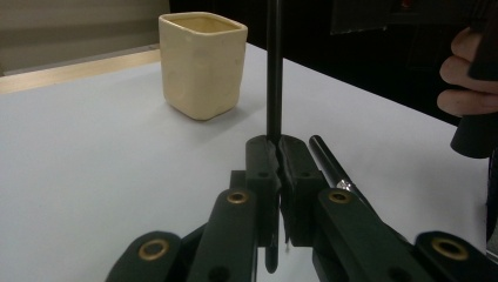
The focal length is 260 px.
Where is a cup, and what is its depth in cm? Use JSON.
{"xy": [202, 38], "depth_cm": 25.3}
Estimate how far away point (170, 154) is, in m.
0.27
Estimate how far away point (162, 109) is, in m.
0.33
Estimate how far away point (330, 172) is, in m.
0.27
